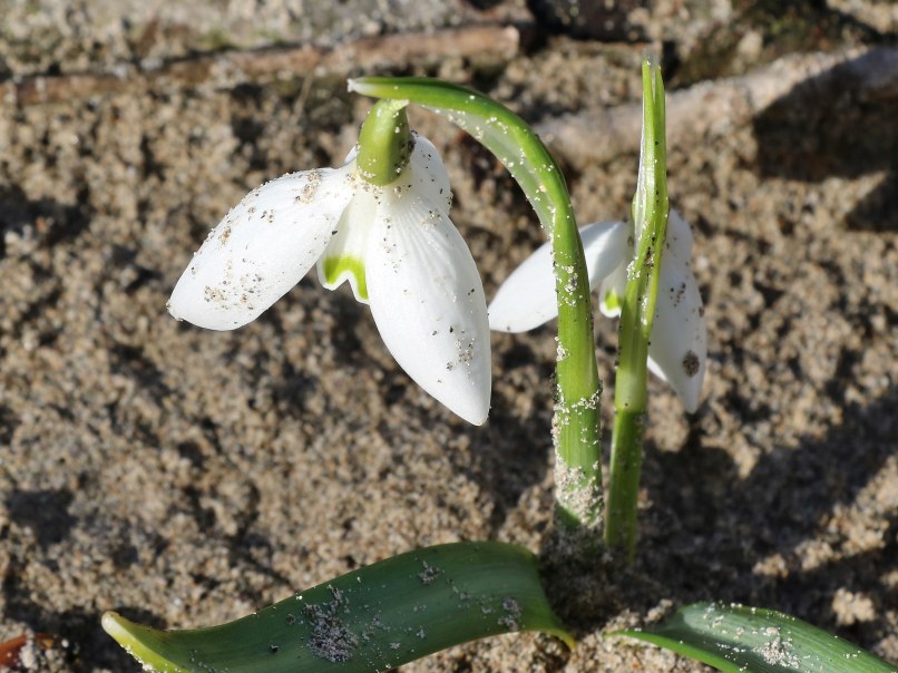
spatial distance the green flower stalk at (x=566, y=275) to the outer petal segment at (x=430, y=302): 0.6 inches
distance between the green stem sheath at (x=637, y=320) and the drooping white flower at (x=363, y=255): 1.3 inches
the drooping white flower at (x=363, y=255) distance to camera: 6.8 inches
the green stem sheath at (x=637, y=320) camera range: 7.4 inches
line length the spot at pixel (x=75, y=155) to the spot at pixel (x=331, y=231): 4.1 inches
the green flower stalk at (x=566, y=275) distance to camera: 6.9 inches
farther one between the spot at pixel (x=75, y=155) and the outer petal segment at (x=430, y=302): The spot at pixel (x=75, y=155)
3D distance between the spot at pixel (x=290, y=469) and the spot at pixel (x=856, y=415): 3.2 inches
